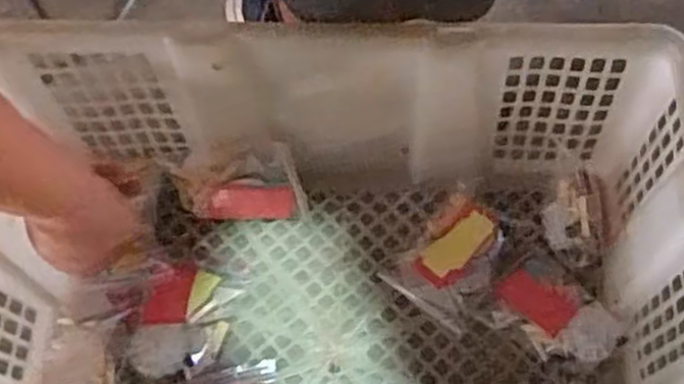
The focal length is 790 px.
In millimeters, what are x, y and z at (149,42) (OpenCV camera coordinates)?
(-122, -96, 521)

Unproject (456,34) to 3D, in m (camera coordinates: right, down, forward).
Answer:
(0.073, -0.101, 0.500)

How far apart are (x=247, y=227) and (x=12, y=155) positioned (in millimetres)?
239

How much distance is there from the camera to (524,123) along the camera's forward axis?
58.3 cm

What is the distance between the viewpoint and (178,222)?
63.9 centimetres

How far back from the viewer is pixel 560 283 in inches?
22.62

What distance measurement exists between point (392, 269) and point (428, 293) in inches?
1.46

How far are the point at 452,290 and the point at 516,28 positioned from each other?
0.20 metres

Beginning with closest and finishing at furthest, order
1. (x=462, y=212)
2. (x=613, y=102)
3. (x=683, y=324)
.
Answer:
1. (x=683, y=324)
2. (x=613, y=102)
3. (x=462, y=212)

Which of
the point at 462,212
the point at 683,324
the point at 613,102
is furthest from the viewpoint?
the point at 462,212

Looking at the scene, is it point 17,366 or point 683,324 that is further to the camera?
point 17,366

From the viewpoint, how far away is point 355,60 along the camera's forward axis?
0.53 meters

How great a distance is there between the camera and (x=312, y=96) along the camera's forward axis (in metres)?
0.56

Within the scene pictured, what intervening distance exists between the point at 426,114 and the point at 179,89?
175 mm

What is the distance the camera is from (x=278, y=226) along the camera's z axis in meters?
0.63

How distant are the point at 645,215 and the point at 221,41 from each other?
1.009 ft

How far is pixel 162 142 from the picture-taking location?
25.13 inches

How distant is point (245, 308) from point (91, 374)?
11.5 centimetres

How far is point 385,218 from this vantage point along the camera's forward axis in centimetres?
63.4

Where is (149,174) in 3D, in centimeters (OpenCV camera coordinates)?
(-15.1, -1.4, 64.0)

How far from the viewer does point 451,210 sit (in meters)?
0.62

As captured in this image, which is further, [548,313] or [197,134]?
[197,134]

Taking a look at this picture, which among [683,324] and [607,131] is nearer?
[683,324]
